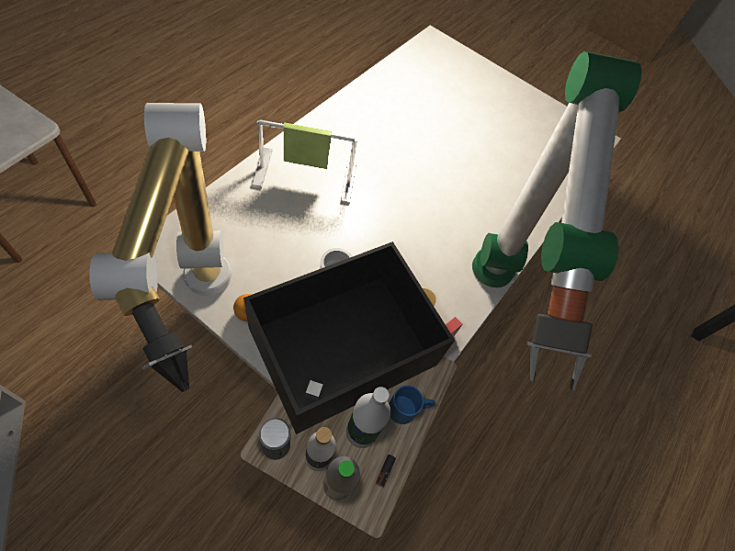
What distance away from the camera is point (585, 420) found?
81.97 inches

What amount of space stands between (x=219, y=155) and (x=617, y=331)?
82.33 inches

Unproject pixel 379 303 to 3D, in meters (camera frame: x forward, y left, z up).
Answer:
(1.388, -0.034, -0.077)

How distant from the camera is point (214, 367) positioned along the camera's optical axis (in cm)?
198.7

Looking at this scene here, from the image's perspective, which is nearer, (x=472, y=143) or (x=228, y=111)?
(x=472, y=143)

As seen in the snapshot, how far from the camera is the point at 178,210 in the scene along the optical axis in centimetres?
112.1

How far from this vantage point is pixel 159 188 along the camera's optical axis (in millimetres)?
961

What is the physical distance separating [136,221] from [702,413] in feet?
7.68

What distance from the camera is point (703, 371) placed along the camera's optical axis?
89.45 inches

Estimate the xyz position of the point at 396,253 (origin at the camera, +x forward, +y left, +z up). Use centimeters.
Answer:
(127.8, -7.3, 5.5)

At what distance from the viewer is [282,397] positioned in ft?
3.82

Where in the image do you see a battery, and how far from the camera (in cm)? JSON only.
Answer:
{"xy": [385, 470], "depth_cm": 115.3}

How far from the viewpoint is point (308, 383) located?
1.25 metres

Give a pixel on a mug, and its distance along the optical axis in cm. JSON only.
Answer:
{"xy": [407, 404], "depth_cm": 125.5}

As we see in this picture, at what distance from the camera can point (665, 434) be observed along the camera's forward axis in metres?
2.10

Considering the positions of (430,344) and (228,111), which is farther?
(228,111)

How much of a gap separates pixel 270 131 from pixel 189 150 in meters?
1.74

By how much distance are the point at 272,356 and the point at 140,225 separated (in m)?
0.38

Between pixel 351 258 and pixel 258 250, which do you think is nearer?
pixel 351 258

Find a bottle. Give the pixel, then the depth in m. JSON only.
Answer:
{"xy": [341, 477], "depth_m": 0.983}
